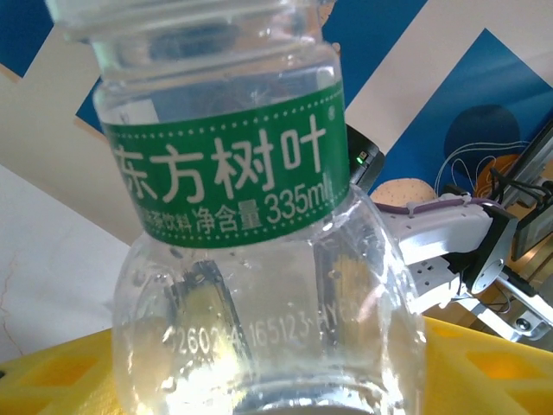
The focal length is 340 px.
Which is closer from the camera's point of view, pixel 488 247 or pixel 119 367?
pixel 119 367

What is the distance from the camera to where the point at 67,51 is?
628 mm

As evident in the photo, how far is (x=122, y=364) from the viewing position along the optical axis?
0.225ft

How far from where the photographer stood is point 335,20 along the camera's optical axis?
25.62 inches

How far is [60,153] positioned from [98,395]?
735mm

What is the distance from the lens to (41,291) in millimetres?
408

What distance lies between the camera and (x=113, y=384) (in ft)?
0.213

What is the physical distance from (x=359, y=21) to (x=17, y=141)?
70.4 centimetres

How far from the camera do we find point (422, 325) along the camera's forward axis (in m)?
0.083

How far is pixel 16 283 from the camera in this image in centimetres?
39.6

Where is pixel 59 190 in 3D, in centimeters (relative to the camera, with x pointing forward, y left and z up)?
(67.8, 43.8, 3.3)

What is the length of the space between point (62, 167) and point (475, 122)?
854 millimetres

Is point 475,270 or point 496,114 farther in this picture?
point 496,114

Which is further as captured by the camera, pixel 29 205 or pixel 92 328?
pixel 29 205

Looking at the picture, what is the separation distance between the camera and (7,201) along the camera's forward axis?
1.676ft

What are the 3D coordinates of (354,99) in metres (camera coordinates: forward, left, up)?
(0.685, -0.157, 0.217)

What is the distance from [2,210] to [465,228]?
616mm

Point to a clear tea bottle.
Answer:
[259,285]
